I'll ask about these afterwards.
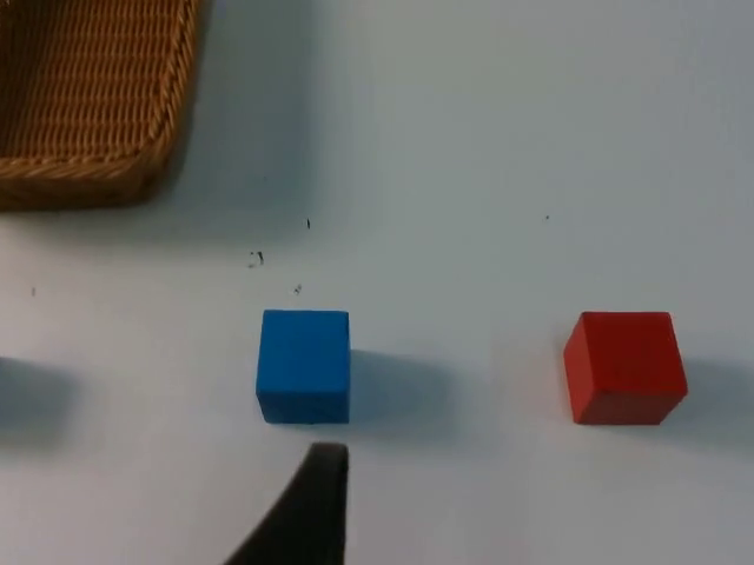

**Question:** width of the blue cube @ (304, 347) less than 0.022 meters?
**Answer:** no

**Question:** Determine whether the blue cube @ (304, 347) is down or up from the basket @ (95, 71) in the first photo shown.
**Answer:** down

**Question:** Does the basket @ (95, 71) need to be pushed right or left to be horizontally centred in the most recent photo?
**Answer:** right

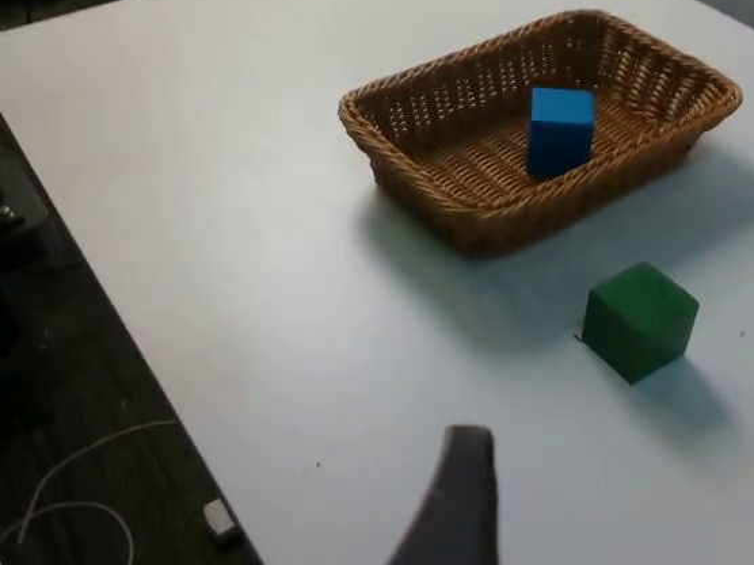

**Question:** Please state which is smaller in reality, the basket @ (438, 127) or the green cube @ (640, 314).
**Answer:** the green cube

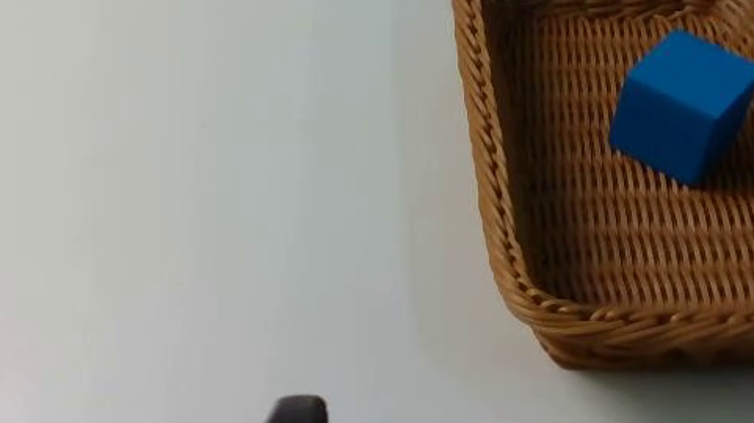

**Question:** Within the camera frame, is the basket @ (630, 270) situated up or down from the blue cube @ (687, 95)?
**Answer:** down

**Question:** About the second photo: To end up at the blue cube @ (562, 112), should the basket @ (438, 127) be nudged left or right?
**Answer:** right

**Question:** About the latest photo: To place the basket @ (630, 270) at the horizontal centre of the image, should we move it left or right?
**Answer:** left

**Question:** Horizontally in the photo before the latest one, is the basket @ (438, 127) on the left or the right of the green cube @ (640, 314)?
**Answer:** left

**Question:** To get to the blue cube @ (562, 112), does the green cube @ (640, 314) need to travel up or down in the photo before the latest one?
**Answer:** up

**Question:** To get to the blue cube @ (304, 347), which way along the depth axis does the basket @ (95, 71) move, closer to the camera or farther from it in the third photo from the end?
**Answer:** closer

